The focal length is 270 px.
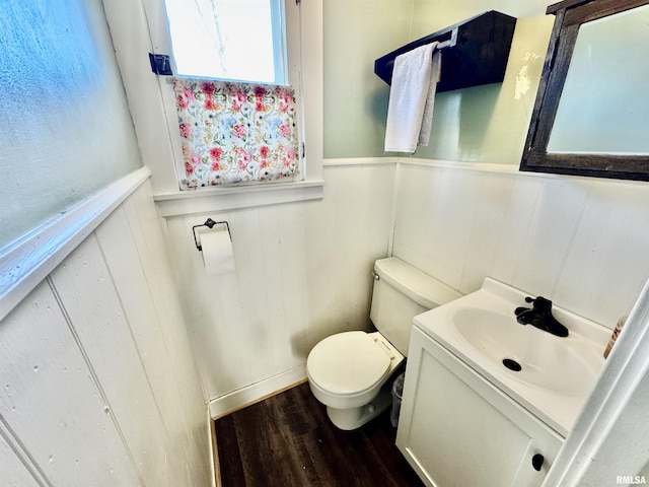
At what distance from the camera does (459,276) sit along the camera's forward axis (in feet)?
4.29

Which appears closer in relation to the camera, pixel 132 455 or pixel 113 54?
pixel 132 455

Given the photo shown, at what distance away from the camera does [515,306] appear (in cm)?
108

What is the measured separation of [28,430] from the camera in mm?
218

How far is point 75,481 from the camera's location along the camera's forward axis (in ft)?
0.87

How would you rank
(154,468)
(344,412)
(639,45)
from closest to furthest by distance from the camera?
1. (154,468)
2. (639,45)
3. (344,412)

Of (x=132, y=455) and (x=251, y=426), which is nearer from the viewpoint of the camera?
(x=132, y=455)

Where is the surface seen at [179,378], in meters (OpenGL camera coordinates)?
(-0.47, -0.44, -0.87)

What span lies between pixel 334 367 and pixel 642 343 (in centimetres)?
116

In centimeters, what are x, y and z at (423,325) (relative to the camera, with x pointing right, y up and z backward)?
(36, -30, -98)

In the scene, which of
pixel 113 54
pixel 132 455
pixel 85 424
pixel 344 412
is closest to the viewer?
pixel 85 424

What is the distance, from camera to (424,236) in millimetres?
1453

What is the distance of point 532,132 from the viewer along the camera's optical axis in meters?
0.87

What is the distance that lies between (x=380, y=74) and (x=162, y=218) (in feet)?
3.88

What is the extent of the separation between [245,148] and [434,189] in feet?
3.03

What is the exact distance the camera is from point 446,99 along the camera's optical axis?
48.0 inches

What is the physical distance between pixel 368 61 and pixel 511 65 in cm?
62

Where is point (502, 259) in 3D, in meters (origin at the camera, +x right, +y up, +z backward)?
(0.75, -0.07, -1.12)

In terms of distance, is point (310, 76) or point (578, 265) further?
point (310, 76)

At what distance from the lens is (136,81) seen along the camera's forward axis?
91 centimetres

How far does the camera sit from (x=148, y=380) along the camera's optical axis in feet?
1.79

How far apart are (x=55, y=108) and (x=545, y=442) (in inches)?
47.1

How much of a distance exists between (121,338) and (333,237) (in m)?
1.13
